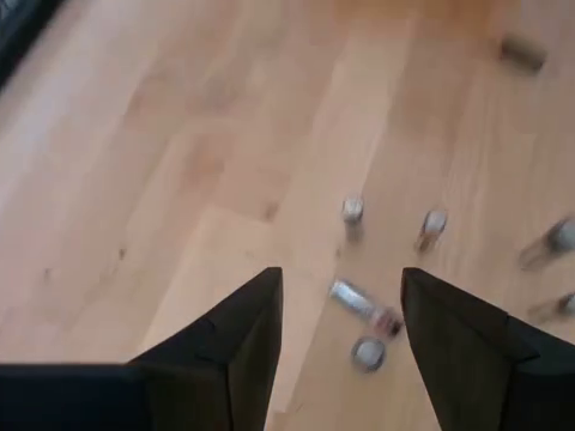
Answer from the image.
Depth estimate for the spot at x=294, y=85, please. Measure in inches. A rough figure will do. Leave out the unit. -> 11
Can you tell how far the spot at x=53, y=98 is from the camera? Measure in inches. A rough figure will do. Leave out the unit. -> 13
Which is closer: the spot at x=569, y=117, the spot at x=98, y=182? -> spot at x=569, y=117
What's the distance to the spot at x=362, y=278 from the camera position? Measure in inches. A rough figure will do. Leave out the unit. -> 9
